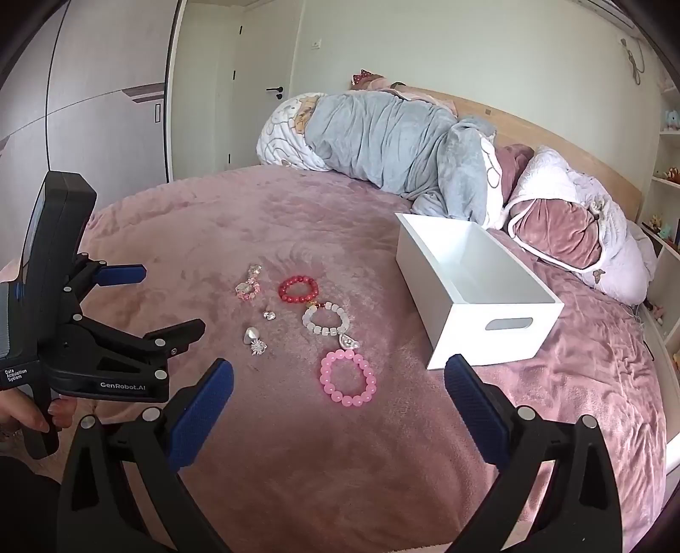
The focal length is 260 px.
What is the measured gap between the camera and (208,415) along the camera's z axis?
79 mm

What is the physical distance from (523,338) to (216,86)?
2947 mm

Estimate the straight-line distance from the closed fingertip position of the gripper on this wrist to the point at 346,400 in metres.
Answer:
0.162

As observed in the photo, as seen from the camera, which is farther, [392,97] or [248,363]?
[392,97]

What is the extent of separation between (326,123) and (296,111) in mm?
173

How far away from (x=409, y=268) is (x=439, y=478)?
0.323 meters

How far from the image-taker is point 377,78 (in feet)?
3.933

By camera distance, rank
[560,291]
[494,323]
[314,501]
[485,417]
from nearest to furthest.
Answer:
[485,417] < [314,501] < [494,323] < [560,291]

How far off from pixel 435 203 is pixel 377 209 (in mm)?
190

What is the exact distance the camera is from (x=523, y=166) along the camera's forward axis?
0.724 m

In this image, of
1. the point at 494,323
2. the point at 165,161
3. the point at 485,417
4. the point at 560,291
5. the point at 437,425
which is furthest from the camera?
the point at 165,161

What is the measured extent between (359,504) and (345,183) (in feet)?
3.319

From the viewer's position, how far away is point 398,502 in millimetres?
166

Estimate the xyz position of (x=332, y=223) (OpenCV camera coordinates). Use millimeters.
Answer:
(-20, -156, 675)

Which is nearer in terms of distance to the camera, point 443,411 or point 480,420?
point 480,420

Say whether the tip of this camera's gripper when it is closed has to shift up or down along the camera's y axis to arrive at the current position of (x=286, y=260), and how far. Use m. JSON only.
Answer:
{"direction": "up", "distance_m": 0.079}

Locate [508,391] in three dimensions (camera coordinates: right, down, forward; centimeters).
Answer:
(22.9, 14.7, 27.7)

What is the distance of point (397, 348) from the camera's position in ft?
1.092

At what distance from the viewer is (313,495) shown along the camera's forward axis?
17.3 centimetres

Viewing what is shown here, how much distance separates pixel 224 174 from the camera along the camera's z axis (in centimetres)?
83.1

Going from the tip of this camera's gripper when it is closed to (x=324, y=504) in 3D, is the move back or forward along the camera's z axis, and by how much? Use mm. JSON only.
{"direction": "forward", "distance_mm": 36}

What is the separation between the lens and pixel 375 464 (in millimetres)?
200

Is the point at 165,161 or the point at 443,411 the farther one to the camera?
the point at 165,161

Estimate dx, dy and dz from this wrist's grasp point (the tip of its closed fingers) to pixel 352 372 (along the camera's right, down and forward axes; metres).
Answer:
(0.014, 0.070, 0.170)

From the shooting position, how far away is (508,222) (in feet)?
2.438

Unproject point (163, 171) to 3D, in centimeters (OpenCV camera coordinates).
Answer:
(-129.4, -81.8, 147.2)

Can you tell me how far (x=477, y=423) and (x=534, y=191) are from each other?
90.6cm
